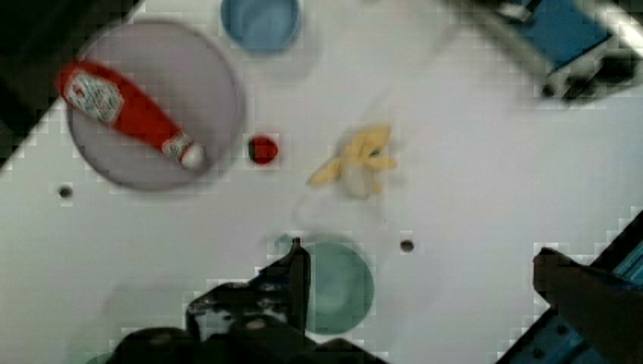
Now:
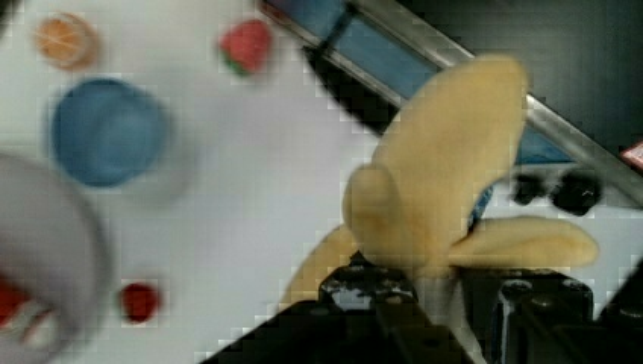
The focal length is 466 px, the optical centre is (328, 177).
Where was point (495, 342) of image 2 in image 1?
on the gripper
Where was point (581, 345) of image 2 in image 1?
on the gripper
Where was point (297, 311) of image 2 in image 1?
on the gripper
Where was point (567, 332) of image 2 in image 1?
on the gripper
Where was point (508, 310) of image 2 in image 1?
on the gripper
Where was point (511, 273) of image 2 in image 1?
on the gripper
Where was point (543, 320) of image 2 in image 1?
on the gripper
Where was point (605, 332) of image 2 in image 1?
on the gripper
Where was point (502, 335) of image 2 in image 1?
on the gripper
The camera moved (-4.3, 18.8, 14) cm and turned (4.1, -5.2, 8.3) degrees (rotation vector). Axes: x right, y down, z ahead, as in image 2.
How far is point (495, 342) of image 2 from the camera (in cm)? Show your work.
Match in image 1: it moves with the camera, so can't triangulate
Estimated depth: about 13.3 cm
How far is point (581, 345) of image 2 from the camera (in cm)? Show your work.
Match in image 1: it moves with the camera, so can't triangulate
Estimated depth: about 8.6 cm
